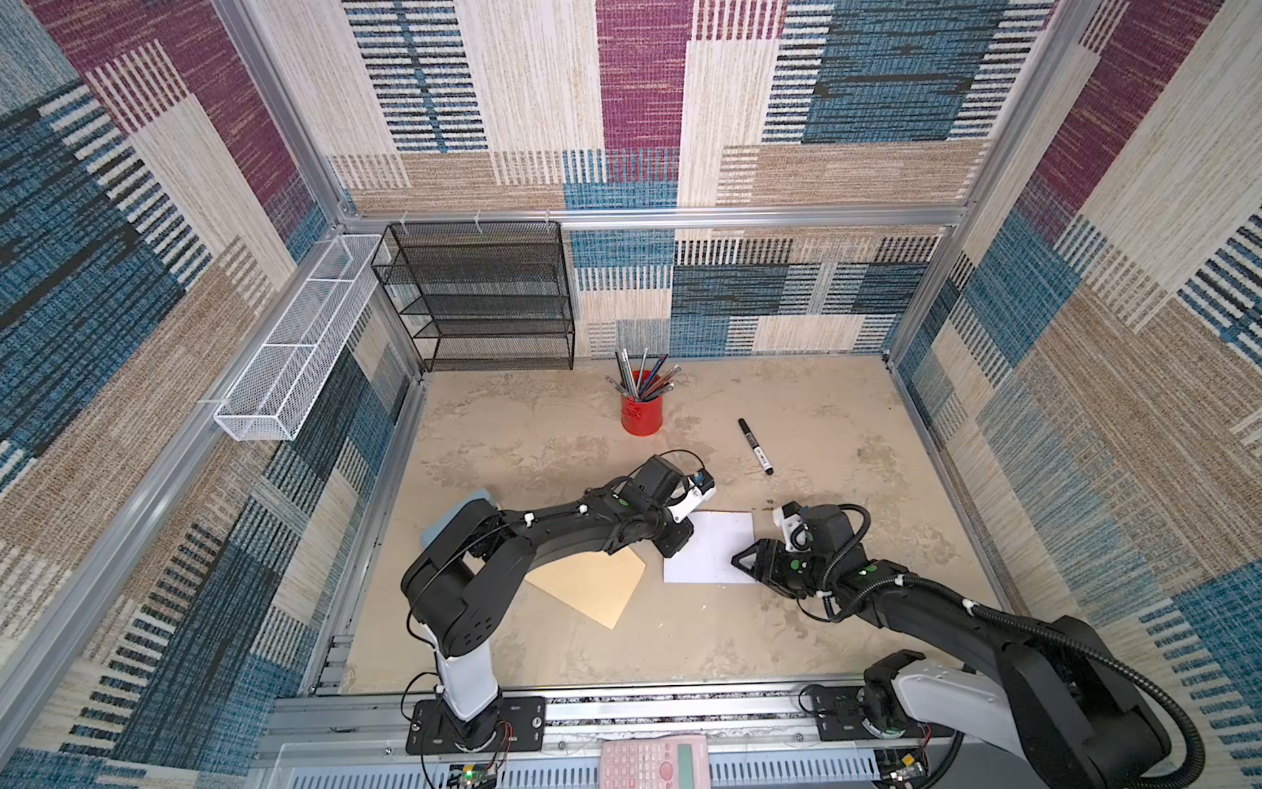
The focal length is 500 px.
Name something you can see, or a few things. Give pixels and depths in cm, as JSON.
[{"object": "red pen cup", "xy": [641, 416], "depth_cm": 103.6}, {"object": "pink calculator", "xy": [649, 763], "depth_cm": 70.7}, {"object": "black wire shelf rack", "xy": [468, 295], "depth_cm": 110.5}]
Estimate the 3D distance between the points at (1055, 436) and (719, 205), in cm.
68.7
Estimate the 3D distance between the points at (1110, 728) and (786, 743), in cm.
42.4
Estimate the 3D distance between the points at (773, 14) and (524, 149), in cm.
43.4
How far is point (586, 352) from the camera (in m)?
1.242
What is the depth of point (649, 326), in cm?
119.0
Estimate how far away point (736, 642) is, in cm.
82.4
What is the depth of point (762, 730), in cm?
74.6
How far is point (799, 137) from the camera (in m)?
0.857
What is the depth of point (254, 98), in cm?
75.0
